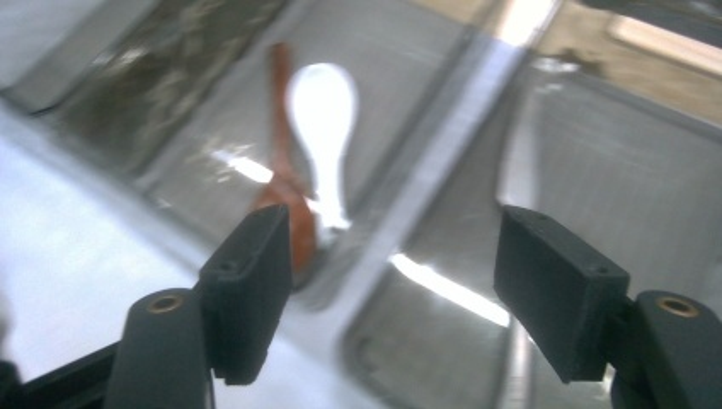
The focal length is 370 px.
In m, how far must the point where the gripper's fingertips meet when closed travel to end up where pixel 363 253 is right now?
0.12

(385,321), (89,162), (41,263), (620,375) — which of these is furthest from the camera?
(89,162)

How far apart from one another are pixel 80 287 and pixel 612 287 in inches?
10.95

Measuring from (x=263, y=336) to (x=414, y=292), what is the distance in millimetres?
153

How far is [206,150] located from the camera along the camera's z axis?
0.26 meters

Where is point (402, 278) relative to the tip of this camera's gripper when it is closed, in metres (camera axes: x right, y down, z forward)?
(0.016, 0.038, 0.110)

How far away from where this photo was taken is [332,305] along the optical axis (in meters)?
0.22

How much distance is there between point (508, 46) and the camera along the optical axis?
28.2 cm

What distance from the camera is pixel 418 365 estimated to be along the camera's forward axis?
0.668 ft

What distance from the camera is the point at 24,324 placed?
0.735ft

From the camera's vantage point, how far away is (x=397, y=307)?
0.22 metres

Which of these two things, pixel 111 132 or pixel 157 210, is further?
pixel 111 132

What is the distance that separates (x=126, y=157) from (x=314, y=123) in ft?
0.46

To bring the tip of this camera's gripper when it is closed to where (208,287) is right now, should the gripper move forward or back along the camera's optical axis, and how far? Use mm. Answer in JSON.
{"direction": "back", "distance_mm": 46}

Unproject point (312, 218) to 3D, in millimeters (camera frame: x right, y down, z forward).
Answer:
(-29, 9, 222)

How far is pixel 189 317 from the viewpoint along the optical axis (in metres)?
0.06

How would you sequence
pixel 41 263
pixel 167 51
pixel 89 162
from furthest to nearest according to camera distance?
1. pixel 167 51
2. pixel 89 162
3. pixel 41 263

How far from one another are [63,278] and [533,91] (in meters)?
0.34

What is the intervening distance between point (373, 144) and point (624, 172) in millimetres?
165

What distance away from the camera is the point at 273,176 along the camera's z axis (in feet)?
0.77

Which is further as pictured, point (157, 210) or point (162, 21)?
point (162, 21)

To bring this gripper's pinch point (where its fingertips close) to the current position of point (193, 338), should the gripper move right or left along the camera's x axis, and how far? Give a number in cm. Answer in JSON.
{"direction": "left", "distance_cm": 3.5}

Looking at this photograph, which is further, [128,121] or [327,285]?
[128,121]

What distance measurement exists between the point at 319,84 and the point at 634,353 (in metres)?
0.23

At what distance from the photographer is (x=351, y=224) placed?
236 millimetres

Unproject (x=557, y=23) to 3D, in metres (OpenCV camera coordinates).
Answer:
(0.152, -0.140, 0.283)

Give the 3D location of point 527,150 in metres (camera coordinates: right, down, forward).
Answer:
(0.112, -0.036, 0.249)
